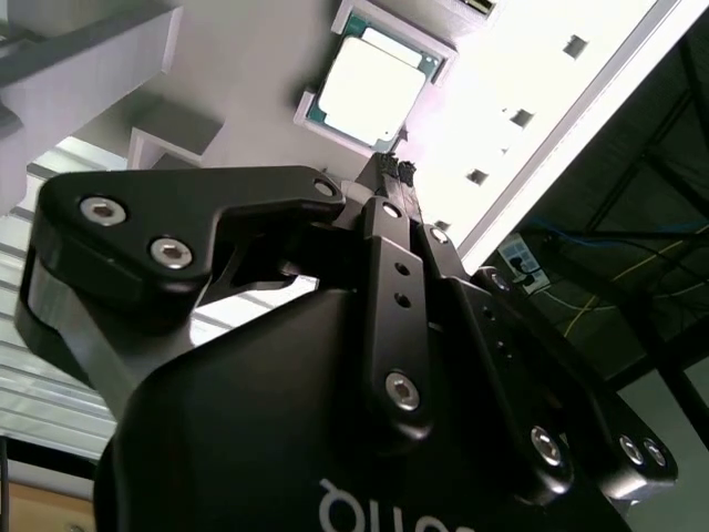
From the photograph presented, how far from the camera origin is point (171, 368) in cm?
6.3

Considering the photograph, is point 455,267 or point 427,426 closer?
point 427,426

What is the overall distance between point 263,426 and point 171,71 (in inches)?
8.56

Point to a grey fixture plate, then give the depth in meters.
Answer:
(256, 67), 0.220 meters

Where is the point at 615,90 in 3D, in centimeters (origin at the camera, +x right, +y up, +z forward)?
(13.5, 8.9, 22.2)

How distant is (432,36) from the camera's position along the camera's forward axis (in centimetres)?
20.5

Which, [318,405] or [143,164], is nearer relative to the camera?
[318,405]

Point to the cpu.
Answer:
[371,83]

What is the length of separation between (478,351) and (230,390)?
2.01 inches

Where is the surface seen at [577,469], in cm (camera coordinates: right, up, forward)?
(4.4, -4.0, 8.6)

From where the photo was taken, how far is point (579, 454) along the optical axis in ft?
0.311

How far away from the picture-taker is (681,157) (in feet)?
3.524

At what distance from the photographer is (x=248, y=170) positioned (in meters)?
0.105

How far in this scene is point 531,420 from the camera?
7.9 cm

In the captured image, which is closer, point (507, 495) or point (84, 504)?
point (507, 495)

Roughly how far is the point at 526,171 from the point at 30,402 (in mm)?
496

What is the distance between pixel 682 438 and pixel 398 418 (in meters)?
1.737

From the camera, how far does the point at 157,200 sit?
0.083 meters

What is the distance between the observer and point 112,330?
0.232 feet
